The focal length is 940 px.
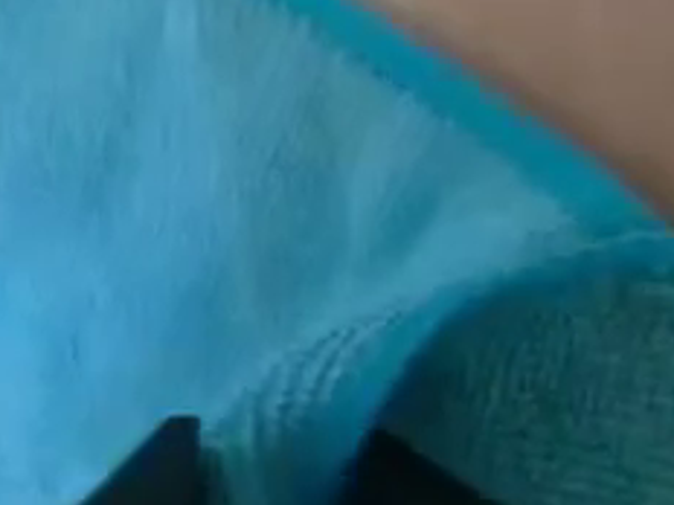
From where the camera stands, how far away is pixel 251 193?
115mm

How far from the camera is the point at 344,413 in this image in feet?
0.317

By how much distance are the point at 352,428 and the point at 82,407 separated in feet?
0.176

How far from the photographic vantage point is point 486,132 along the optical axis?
105mm

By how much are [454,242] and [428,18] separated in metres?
0.025

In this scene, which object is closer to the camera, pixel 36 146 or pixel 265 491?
pixel 265 491

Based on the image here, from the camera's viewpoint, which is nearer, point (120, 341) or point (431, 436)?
point (431, 436)

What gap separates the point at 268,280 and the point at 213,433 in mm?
24

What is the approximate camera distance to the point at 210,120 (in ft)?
0.375

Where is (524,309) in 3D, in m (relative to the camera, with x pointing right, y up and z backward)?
(0.019, -0.006, -0.104)

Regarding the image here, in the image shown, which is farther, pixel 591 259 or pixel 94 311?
pixel 94 311

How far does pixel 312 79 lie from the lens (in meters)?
0.111

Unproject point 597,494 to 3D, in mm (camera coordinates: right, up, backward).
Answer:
(27, -26, -105)

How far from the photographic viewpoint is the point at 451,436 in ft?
0.350

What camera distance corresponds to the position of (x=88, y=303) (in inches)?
5.08

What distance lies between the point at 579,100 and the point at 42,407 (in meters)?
0.086

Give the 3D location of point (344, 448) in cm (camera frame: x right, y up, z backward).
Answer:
(0.0, -2.0, -9.7)

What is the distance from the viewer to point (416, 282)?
11.0 centimetres

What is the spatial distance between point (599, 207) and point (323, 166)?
0.031 m

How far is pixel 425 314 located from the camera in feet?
0.334

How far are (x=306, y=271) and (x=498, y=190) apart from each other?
25mm
